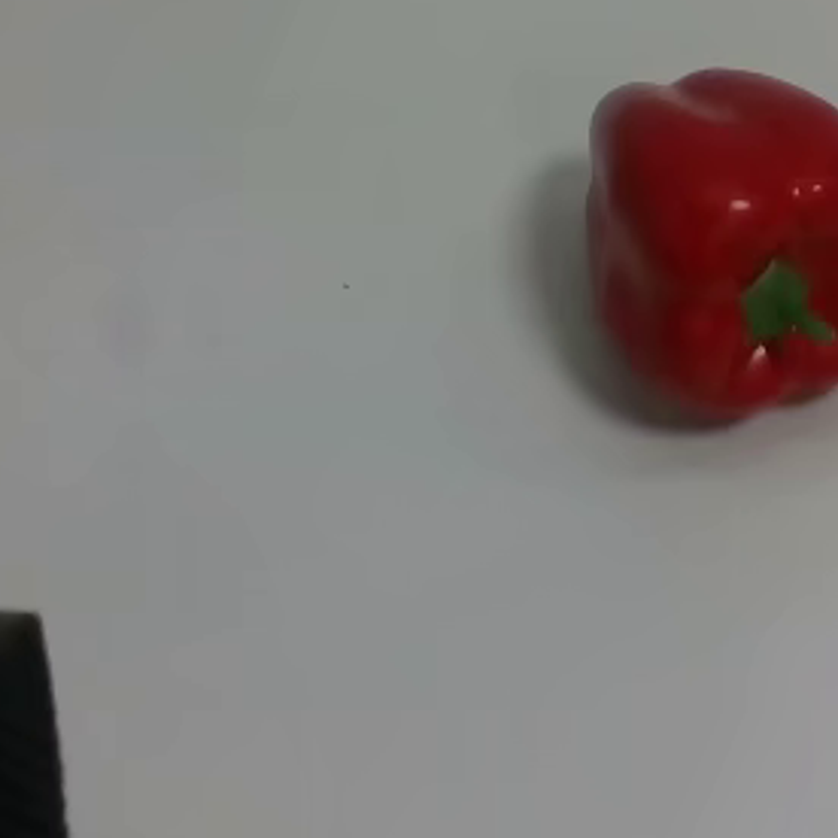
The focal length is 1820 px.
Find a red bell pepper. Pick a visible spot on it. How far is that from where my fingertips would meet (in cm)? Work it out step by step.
Where the fingertips would meet: pixel (695, 754), depth ≈ 12.0 cm
Red bell pepper: pixel (745, 283), depth ≈ 43.7 cm
Forward = object depth − fingertip depth = 43.7 − 12.0 = 31.7 cm
Right of the fingertips ≈ 2.4 cm
Down from the fingertips ≈ -3.1 cm
Distance = √(forward² + right² + down²) = √(31.7² + 2.4² + (-3.1)²) = 31.9 cm
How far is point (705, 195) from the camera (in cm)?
43.1
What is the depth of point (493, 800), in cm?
40.1
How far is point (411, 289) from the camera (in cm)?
49.3
